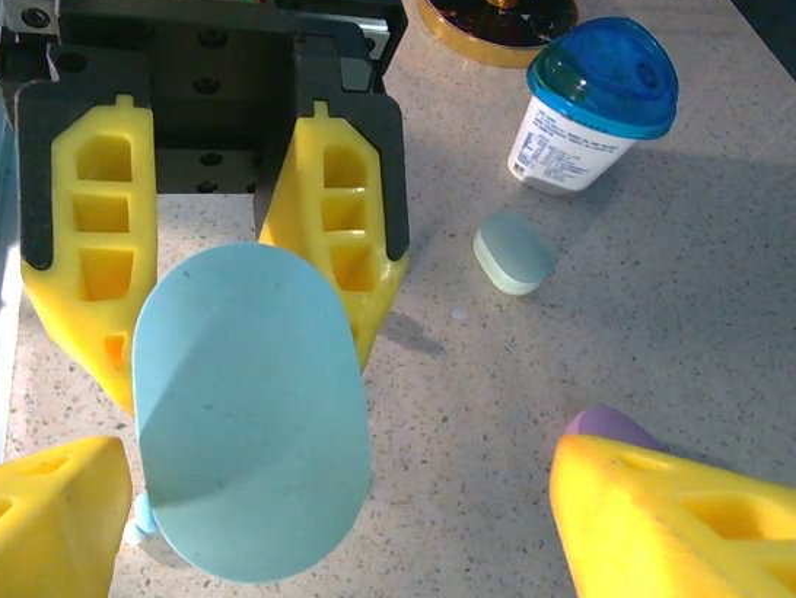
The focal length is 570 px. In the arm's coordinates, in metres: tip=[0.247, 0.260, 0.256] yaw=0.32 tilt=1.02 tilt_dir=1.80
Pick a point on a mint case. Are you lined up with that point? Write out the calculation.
Mint case: at (515, 253)
Going straight down, the gripper lands at: (333, 475)
Offset right in the picture ≈ 0.153 m
Offset up in the picture ≈ 0.186 m
Picture right, in the arm's axes = (cos(yaw), sin(yaw)) = (cos(0.32), sin(0.32)) = (0.949, 0.315)
Picture up, in the arm's axes = (-sin(yaw), cos(yaw)) = (-0.315, 0.949)
Move = offset right × picture right + offset up × picture up = 0.153 × (0.949, 0.315) + 0.186 × (-0.315, 0.949) = (0.087, 0.225) m
Target = tip + move = (0.247, 0.260) + (0.087, 0.225) = (0.334, 0.485) m
Length of the move = √(0.087² + 0.225²) = 0.241 m
Lined up (within 0.02 m)? 0.241 ≥ 0.02, so no
